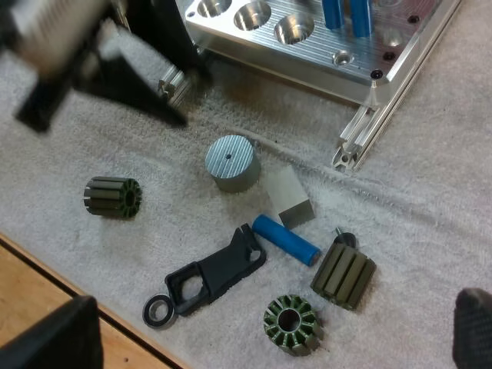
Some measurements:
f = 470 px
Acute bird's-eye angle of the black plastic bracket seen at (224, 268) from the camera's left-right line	31°
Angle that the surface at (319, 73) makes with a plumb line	6°
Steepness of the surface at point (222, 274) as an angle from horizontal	3°
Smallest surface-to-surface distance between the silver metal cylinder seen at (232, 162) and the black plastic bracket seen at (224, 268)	0.041 m
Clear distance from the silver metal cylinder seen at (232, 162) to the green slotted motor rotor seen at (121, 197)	0.077 m
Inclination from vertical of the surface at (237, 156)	89°
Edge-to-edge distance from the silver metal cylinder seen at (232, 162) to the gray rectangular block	0.029 m
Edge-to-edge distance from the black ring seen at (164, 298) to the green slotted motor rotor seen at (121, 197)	0.088 m
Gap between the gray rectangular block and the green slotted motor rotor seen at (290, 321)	0.069 m
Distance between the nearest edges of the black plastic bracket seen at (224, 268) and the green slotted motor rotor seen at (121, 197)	0.083 m
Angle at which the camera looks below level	57°
